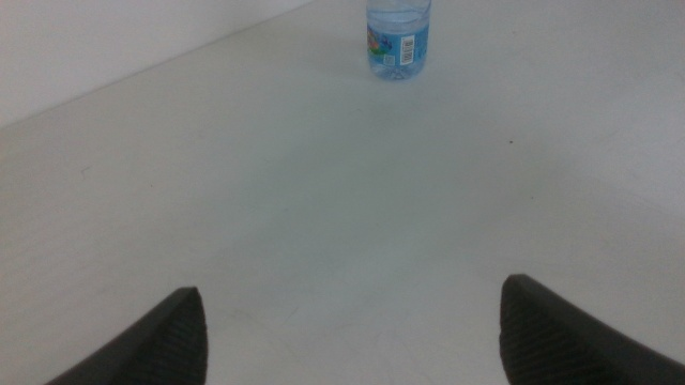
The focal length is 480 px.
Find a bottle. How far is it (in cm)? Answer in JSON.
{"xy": [398, 37], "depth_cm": 49.0}
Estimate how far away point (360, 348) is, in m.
0.350
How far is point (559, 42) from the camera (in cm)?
56.6
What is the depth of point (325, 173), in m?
0.467
